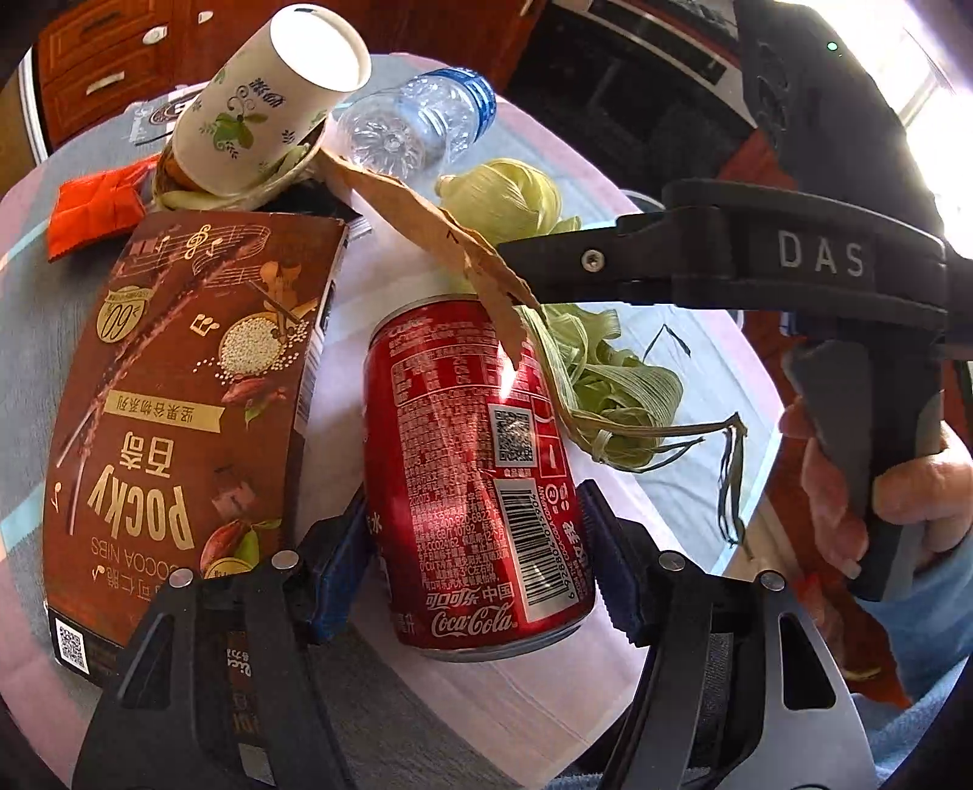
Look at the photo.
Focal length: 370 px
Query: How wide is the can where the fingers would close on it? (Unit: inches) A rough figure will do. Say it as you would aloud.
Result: two inches
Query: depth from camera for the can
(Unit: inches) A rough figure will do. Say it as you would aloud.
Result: three inches
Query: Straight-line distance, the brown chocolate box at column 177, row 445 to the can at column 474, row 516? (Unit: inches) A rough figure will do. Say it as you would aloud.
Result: three inches
